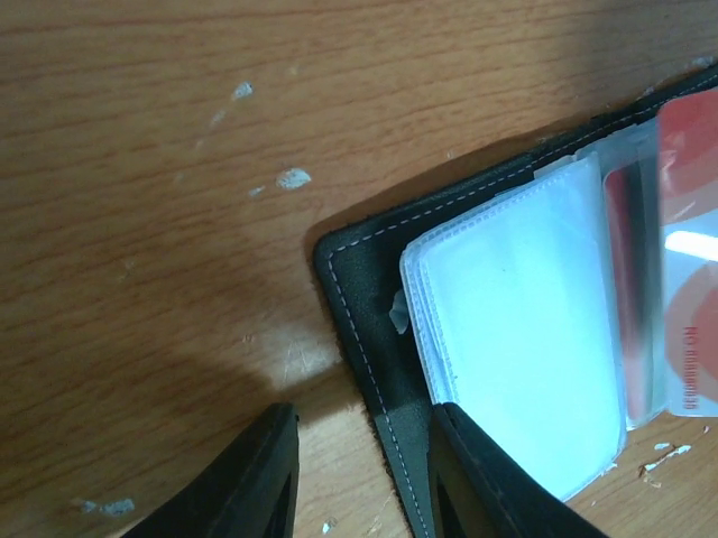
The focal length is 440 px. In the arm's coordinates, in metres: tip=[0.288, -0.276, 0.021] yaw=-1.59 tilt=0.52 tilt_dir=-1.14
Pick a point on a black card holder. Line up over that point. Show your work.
Black card holder: at (355, 257)
Where the gripper would land: (343, 410)
Gap right in the picture ≈ 0.002 m
Gap up in the picture ≈ 0.037 m
Picture right, in the arm's axes = (cos(yaw), sin(yaw)) = (cos(-1.59), sin(-1.59)) = (-0.019, -1.000)
Picture up, in the arm's axes = (-sin(yaw), cos(yaw)) = (1.000, -0.019)
Move = gap right × picture right + gap up × picture up = 0.002 × (-0.019, -1.000) + 0.037 × (1.000, -0.019) = (0.037, -0.003) m
Target = tip + move = (0.288, -0.276) + (0.037, -0.003) = (0.325, -0.279) m
Distance to move = √(0.037² + (-0.003)²) = 0.037 m
Lined up to begin with (within 0.02 m)? 0.037 ≥ 0.02, so no
